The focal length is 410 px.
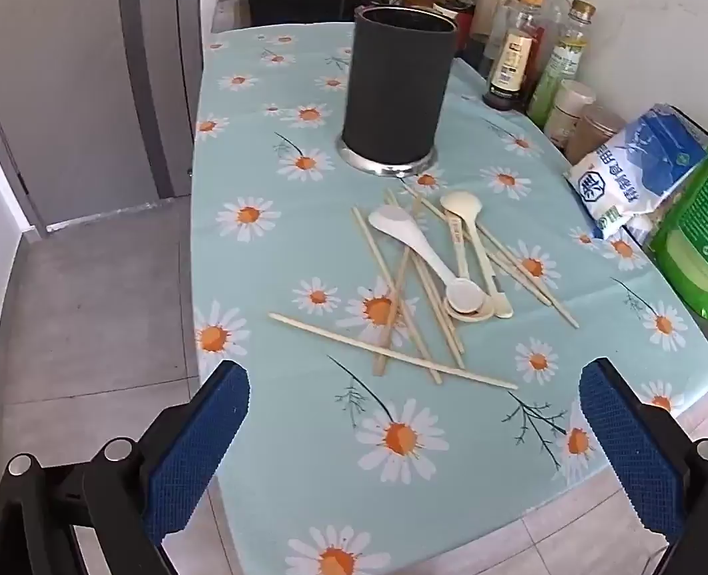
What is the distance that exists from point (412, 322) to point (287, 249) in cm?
12.8

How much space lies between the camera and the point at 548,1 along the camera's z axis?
426 mm

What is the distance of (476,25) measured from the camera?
59.1 cm

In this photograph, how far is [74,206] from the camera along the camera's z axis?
142.3 centimetres

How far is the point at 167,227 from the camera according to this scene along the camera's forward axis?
153.7cm

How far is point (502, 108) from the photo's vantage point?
548 mm

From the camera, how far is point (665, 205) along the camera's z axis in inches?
14.14

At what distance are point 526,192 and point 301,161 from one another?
25.8 cm

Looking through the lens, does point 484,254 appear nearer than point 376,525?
No

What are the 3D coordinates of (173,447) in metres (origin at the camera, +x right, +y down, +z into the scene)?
(-0.040, 0.035, 0.078)

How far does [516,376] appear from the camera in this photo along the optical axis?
0.298 metres

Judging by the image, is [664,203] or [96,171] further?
[96,171]

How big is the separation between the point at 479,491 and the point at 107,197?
5.628ft

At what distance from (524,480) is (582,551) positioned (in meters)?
1.067

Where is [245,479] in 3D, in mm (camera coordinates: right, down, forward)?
(-74, 125, 244)

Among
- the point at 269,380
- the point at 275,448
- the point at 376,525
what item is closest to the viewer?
the point at 376,525

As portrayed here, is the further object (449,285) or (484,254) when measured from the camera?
(484,254)

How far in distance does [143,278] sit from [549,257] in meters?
1.411

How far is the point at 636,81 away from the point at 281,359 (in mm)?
527

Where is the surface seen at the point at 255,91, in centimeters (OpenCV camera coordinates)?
(-15.0, -27.5, 53.4)

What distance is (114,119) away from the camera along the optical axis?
1215 mm

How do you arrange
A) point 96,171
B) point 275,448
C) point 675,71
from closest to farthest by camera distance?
point 275,448
point 675,71
point 96,171

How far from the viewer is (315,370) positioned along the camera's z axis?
0.967ft
